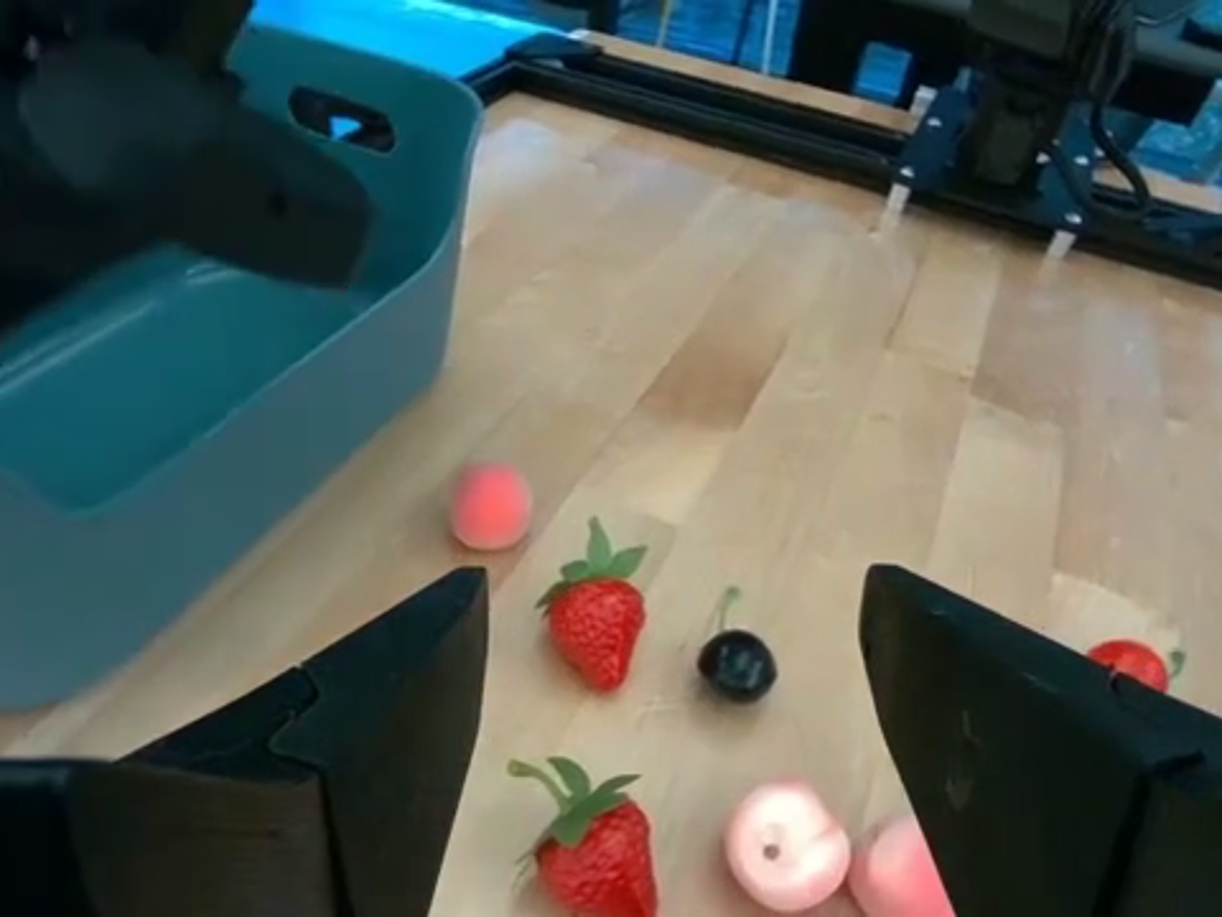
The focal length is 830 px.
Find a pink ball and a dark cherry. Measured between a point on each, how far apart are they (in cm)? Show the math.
Pink ball: pixel (492, 510), depth ≈ 30.3 cm
Dark cherry: pixel (739, 666), depth ≈ 26.4 cm
Gap across the image ≈ 9.6 cm
Depth gap = 30.3 - 26.4 = 3.9 cm
Total distance = √(gap across the image² + depth gap²) = √(9.6² + 3.9²) = 10.4 cm
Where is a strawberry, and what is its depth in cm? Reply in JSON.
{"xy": [594, 620], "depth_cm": 26.6}
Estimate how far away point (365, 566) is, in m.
0.302
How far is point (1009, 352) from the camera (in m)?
0.444
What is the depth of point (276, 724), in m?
0.066
